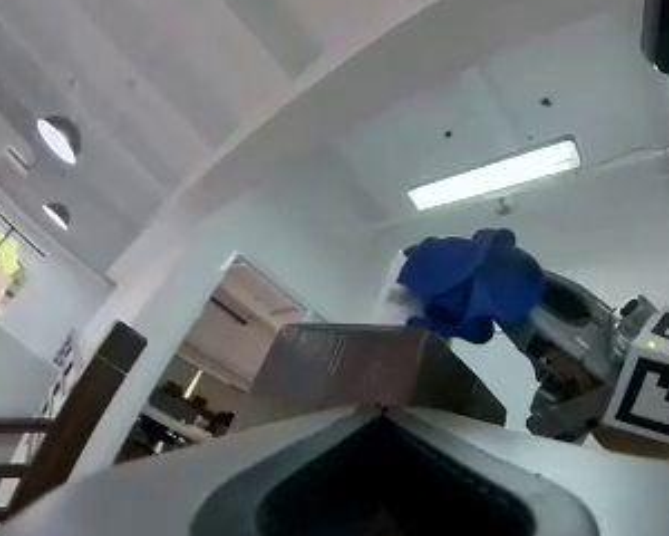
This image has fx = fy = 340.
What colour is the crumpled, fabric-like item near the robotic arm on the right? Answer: The crumpled item is blue.
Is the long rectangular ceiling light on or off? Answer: Switched on
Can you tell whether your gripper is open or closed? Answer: No, the view doesn't show clearly whether my gripper is open or closed.
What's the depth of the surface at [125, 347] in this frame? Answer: 1.24 m.
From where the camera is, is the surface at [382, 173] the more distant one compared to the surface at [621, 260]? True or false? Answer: True.
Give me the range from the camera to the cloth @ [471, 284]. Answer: 0.24 m.
